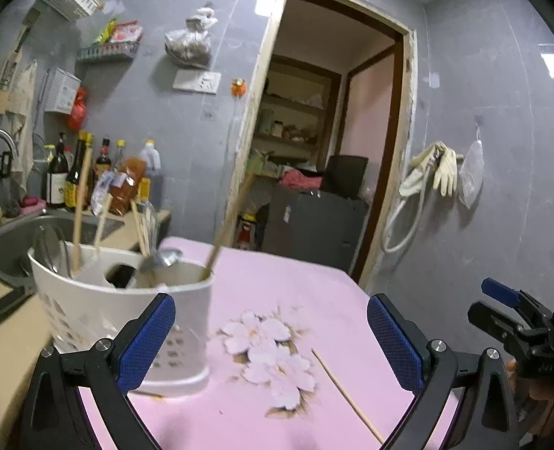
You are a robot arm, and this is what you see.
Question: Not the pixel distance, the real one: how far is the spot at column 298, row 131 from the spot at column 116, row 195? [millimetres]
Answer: 1835 mm

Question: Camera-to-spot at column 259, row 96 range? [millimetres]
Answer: 793 mm

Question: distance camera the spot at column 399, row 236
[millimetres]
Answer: 1021 mm

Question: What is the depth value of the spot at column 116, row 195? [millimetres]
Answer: 613 mm

